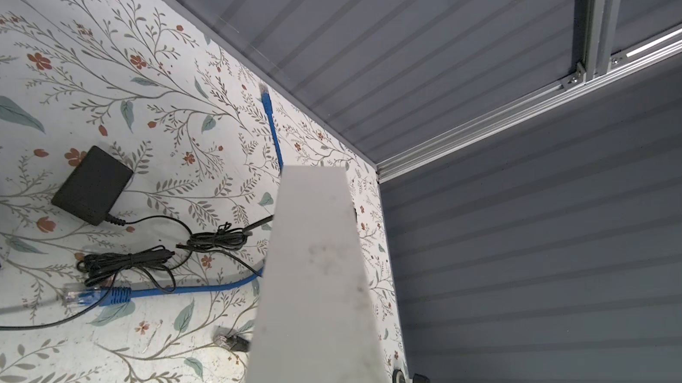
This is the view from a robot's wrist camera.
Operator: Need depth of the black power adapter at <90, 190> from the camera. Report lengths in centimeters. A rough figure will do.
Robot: 23 centimeters
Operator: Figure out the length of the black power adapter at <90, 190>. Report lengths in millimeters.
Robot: 53 millimeters
